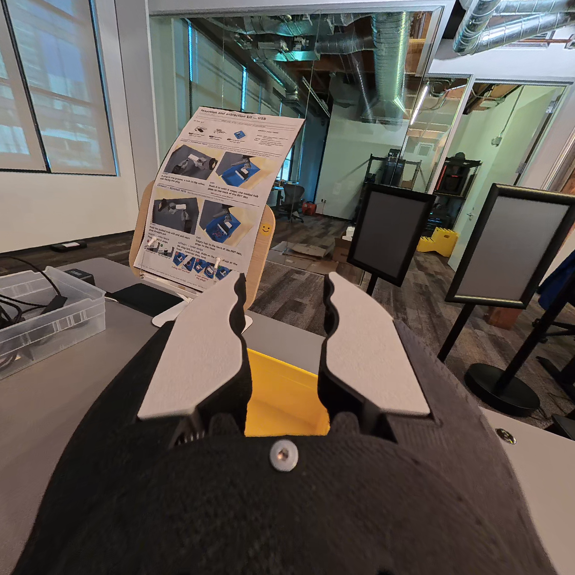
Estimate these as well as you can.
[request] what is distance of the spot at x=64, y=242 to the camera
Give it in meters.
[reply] ~2.703m.
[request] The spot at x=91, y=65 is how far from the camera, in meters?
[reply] ~2.545m.
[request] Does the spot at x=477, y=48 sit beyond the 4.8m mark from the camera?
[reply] No.
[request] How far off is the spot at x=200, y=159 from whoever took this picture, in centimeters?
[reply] ~53.5cm.
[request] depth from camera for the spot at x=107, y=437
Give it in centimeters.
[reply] ~5.7cm.
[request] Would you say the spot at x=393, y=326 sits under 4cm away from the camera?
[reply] No.
